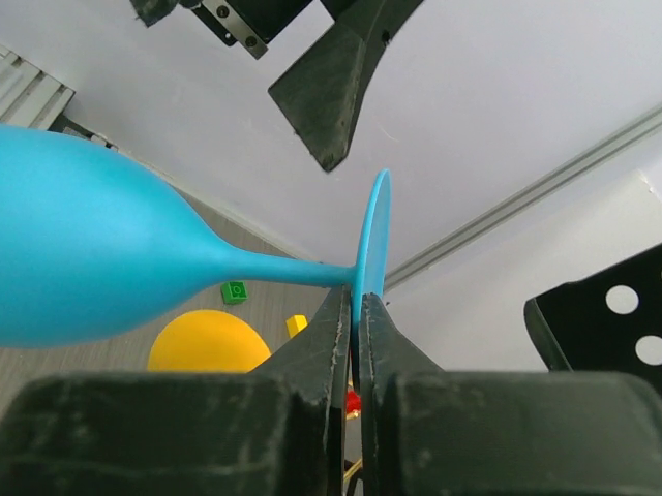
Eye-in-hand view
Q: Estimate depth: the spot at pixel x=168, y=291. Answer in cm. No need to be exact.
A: 15
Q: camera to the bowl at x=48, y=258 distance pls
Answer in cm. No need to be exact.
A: 13
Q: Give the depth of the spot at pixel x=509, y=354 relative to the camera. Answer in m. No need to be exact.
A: 0.77
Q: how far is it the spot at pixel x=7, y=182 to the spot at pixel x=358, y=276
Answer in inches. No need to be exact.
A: 4
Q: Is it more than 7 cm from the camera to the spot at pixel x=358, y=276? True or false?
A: True.
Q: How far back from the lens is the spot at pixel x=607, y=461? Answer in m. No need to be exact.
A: 0.03
